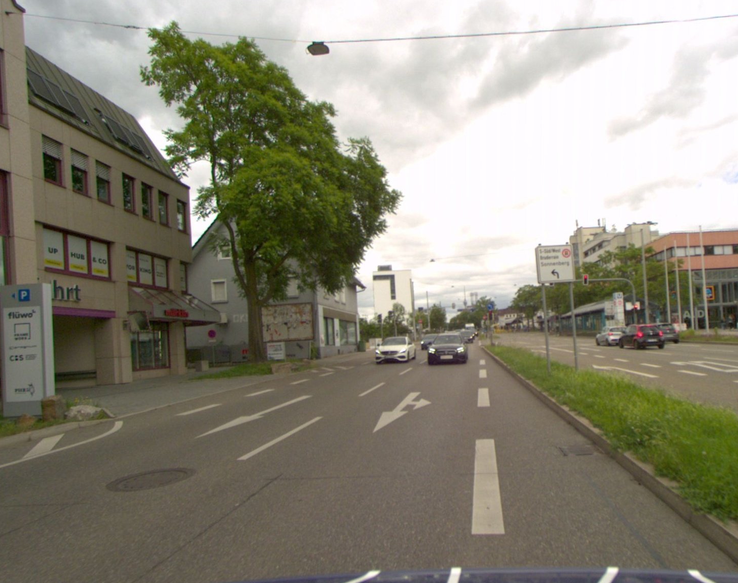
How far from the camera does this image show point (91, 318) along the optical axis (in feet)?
69.4

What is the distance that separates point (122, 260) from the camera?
2284 cm

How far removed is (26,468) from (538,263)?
426 inches

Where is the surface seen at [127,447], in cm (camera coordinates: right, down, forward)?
(-385, 262, 833)

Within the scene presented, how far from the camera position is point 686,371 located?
11.6 m

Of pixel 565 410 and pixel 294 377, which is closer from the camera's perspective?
pixel 565 410

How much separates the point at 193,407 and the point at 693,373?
13.3m

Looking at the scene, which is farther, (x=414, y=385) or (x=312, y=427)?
(x=414, y=385)

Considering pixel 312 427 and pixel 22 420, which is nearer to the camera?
pixel 312 427

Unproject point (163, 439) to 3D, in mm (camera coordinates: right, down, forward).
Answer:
(-3512, 2668, 8822)

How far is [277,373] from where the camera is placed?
21.6m

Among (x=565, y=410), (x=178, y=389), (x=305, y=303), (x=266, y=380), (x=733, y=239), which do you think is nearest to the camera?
(x=565, y=410)

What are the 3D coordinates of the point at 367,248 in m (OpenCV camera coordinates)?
(0.19, -2.10, 24.16)

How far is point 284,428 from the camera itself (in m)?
8.90

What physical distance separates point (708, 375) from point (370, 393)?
916 centimetres

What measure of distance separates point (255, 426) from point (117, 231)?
16.7 meters

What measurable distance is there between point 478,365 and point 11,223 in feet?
48.2

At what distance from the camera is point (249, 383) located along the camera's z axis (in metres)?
18.7

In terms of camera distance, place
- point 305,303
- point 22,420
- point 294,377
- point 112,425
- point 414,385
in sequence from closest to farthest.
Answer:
point 22,420
point 112,425
point 414,385
point 294,377
point 305,303

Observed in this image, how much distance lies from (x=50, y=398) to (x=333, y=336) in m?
25.2

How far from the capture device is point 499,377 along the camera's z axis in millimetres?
13611

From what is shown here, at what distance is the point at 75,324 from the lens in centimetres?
2265

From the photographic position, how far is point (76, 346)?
22.5 metres
